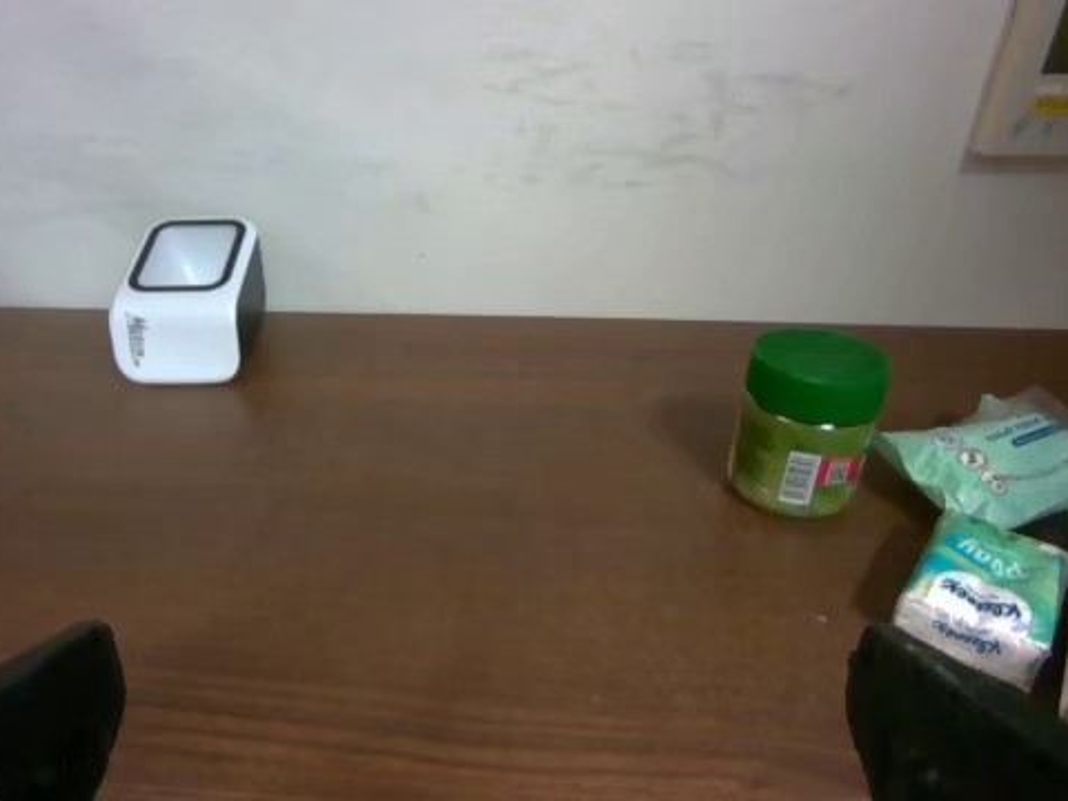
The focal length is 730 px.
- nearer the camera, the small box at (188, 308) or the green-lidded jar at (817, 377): green-lidded jar
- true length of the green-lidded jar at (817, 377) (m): 0.099
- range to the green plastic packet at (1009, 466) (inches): 14.5
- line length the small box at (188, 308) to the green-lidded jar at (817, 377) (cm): 39.9
